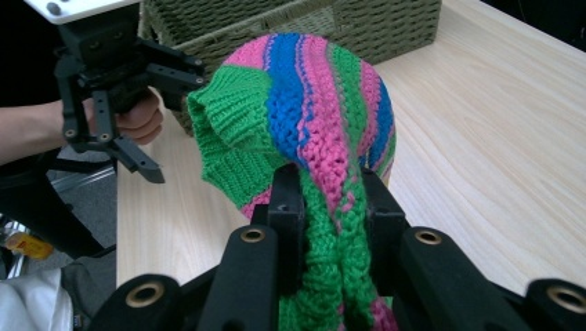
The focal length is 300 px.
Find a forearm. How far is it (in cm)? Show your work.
Pixel: (31, 123)
Opposite edges: (27, 106), (33, 154)
Span in the image = sqrt((33 - 27)^2 + (154 - 106)^2) = 48 px
Real span ≈ 5.5 cm
Distance = focal length * real span / span in the image = 300 * 5.5 / 48 = 34.4 cm
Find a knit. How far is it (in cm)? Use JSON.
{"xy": [292, 105], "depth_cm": 9.5}
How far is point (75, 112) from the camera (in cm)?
21.9
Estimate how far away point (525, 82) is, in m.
0.355
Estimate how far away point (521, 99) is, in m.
0.340
